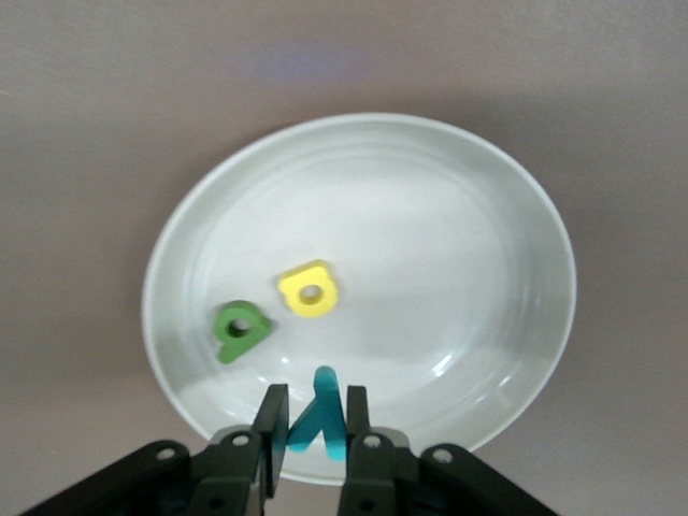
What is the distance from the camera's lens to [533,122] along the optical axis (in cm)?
18.5

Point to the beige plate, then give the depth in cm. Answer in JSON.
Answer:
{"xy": [484, 270], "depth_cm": 20.6}

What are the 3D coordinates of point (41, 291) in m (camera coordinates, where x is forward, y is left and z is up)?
(0.198, 0.147, -0.015)

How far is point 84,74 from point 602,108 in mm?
220

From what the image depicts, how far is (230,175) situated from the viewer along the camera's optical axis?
6.29 inches

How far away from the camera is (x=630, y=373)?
0.250 meters

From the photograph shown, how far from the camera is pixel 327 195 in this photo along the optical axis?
18.5cm

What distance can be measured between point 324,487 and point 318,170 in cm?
20.7

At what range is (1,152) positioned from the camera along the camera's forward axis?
17.2 centimetres

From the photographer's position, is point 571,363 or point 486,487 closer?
point 486,487

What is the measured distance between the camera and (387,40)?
16.8 centimetres

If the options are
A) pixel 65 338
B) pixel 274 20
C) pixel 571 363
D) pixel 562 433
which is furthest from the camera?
pixel 562 433

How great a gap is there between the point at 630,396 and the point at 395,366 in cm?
15.6

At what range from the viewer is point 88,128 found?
171mm

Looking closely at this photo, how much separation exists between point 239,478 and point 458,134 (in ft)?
0.446

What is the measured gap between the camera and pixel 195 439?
0.796ft

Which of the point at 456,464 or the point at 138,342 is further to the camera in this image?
the point at 138,342

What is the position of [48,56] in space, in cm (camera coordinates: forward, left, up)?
(16.0, 11.5, 7.9)
